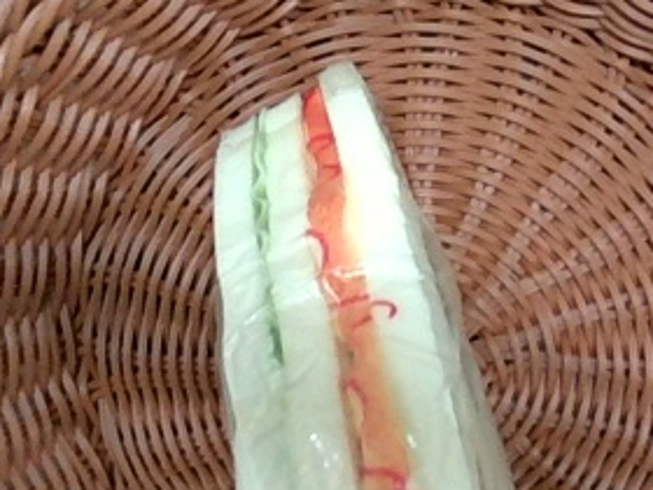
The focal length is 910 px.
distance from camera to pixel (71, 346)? The camera is 294 millimetres from pixel (71, 346).
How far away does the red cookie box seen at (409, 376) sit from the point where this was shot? I don't see any red cookie box in this image.
